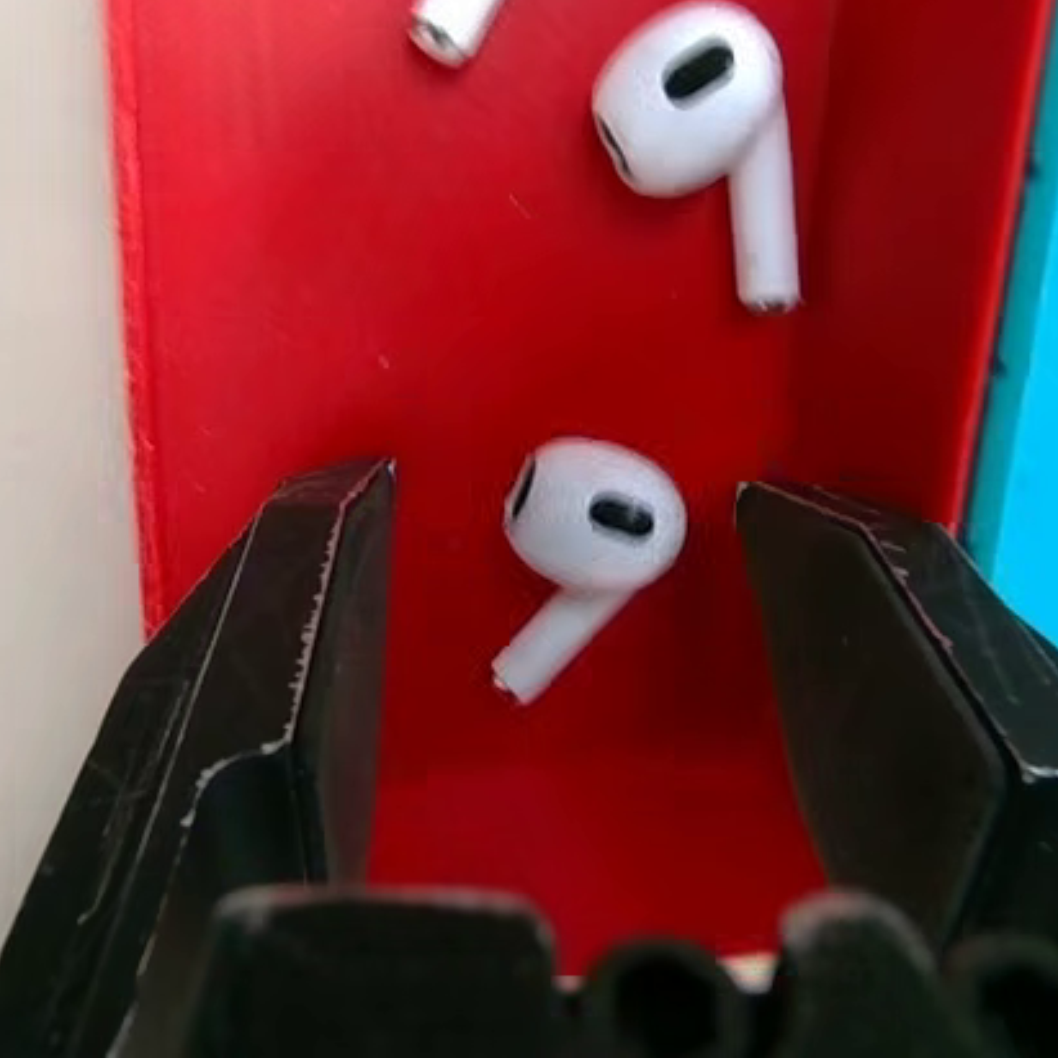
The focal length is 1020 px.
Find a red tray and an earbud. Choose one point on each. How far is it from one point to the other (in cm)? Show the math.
Red tray: pixel (307, 209), depth ≈ 9.8 cm
Earbud: pixel (575, 541), depth ≈ 10.1 cm
Gap across the image ≈ 4.2 cm
Depth gap = 10.1 − 9.8 = 0.3 cm
Straight-line distance = √(gap across the image² + depth gap²) = √(4.2² + 0.3²) = 4.2 cm
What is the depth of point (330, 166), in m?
0.098
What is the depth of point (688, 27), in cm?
9.3
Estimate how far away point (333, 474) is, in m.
0.101
